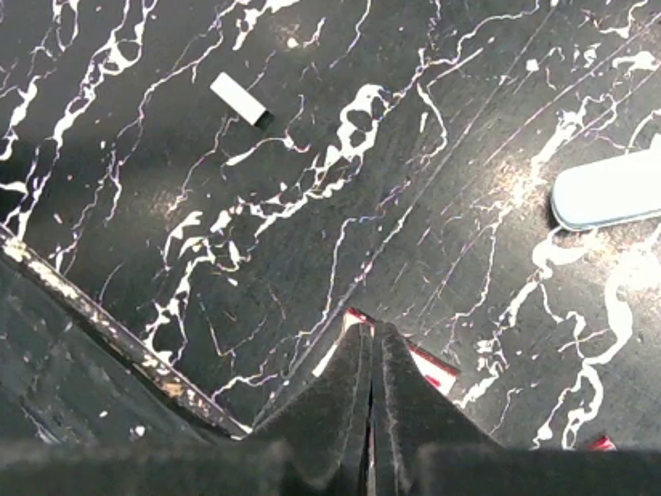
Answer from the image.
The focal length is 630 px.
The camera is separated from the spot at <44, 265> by 16 in.
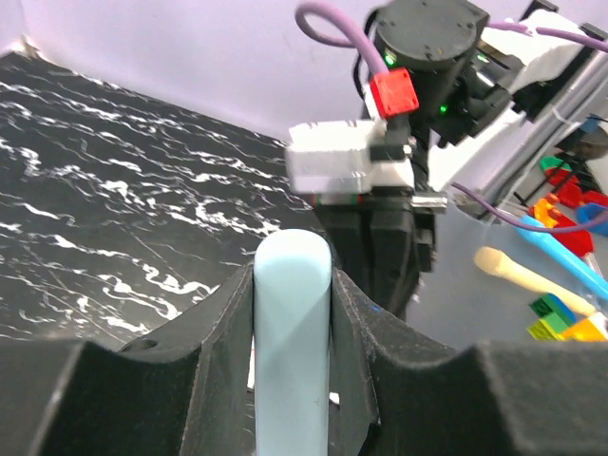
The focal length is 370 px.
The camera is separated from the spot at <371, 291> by 10 in.
